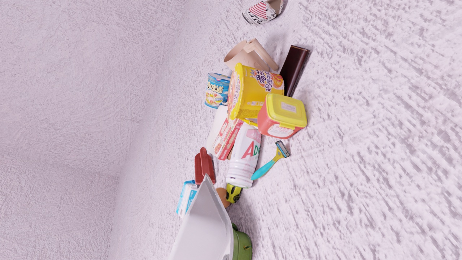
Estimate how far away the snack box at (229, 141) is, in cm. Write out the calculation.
Edges: (238, 119), (218, 159)
Actual size across the view ≈ 12.8 cm
Size in pixels = √((238 − 218)² + (159 − 119)²) = 45 px
Focal length ≈ 330 px
Distance from the camera = focal length × actual size ÷ size in pixels = 330 × 12.8 ÷ 45 = 93.9 cm
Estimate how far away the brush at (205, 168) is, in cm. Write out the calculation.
Edges: (202, 146), (214, 184)
Actual size across the view ≈ 12.8 cm
Size in pixels = √((214 − 202)² + (184 − 146)²) = 40 px
Distance from the camera = focal length × actual size ÷ size in pixels = 330 × 12.8 ÷ 40 = 105.6 cm
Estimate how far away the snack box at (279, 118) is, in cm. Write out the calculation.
Edges: (257, 116), (306, 115)
Actual size across the view ≈ 10.6 cm
Size in pixels = √((306 − 257)² + (116 − 115)²) = 49 px
Distance from the camera = focal length × actual size ÷ size in pixels = 330 × 10.6 ÷ 49 = 71.4 cm
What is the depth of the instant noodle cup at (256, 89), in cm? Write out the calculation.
Edges: (240, 63), (240, 119)
Actual size across the view ≈ 13.6 cm
Size in pixels = 119 − 63 = 56 px
Distance from the camera = focal length × actual size ÷ size in pixels = 330 × 13.6 ÷ 56 = 80.1 cm
